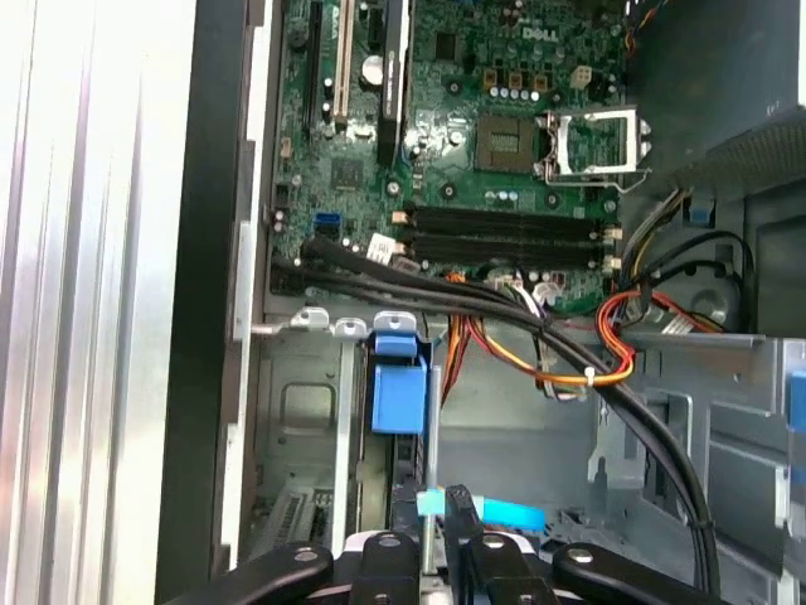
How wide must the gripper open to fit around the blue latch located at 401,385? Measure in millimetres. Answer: 22 mm
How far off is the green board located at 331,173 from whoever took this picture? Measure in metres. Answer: 0.346 m
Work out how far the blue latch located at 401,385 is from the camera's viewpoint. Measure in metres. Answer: 0.206 m
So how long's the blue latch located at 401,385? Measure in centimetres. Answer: 4.1 cm
